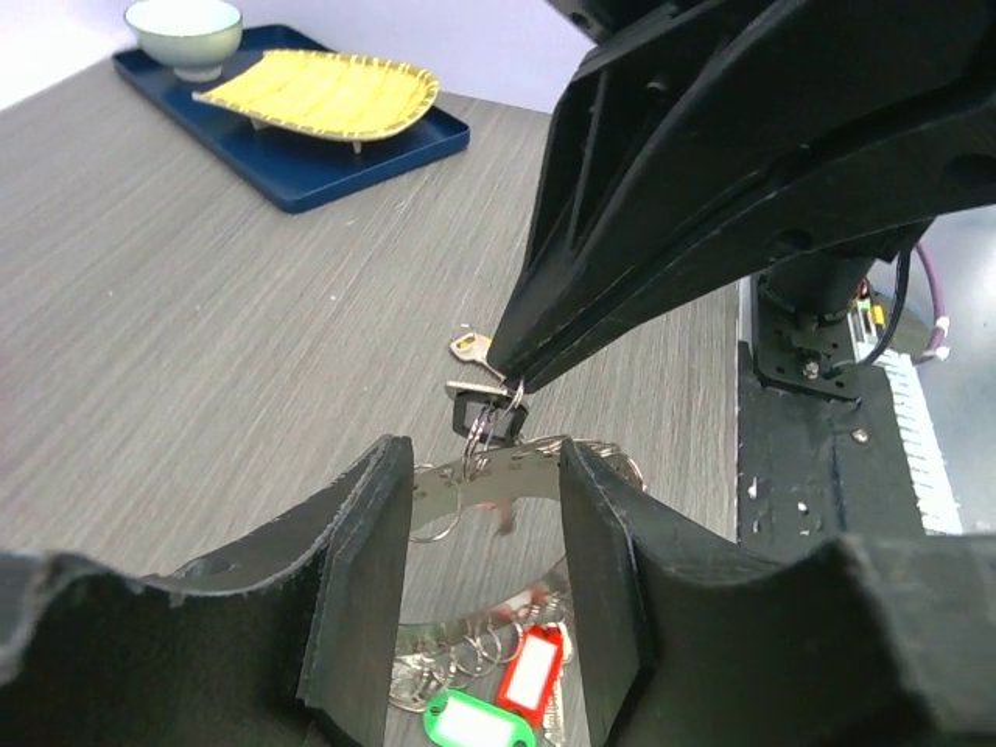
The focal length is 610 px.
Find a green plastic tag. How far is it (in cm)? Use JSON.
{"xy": [458, 719], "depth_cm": 25.5}
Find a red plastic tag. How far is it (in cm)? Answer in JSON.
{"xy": [531, 676], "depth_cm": 27.2}
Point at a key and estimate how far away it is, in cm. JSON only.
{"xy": [472, 346], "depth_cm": 41.2}
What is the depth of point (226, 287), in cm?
43.5
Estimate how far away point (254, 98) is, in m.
0.589
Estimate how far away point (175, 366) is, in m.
0.381
